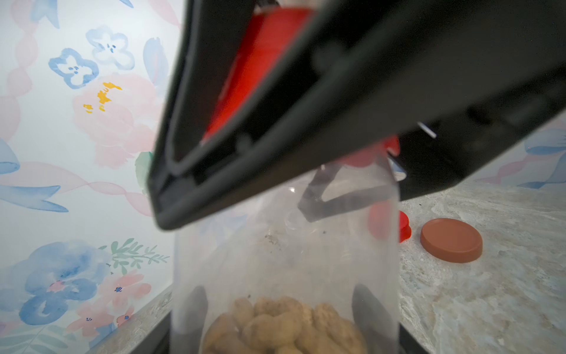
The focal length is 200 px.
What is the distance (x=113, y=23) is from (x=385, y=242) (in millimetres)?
560

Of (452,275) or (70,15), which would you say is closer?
(452,275)

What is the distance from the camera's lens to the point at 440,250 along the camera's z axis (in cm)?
32.7

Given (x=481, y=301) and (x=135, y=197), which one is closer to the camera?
(x=481, y=301)

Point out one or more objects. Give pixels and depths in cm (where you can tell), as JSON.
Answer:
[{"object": "loose brown lid", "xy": [449, 241], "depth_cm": 33.1}, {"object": "slim clear jar", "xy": [284, 260]}, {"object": "red lid", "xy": [406, 231], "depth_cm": 38.0}]

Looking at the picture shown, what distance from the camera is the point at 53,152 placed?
355 millimetres

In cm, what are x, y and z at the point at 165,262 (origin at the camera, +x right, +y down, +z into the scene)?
(-28.4, 19.2, 49.4)

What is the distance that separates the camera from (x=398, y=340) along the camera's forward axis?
0.207 ft

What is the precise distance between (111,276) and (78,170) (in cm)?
22.2

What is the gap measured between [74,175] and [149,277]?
262 millimetres

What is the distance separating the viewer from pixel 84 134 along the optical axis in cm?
37.6

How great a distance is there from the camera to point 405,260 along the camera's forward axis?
349 millimetres

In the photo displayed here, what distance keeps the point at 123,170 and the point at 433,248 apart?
612mm

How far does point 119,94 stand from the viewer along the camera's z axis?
400 mm

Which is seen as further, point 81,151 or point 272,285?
point 81,151

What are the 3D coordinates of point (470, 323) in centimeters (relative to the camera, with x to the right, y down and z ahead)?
(24.7, 17.2, 25.5)

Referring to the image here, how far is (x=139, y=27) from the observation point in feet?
1.324

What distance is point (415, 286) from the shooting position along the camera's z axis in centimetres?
31.0
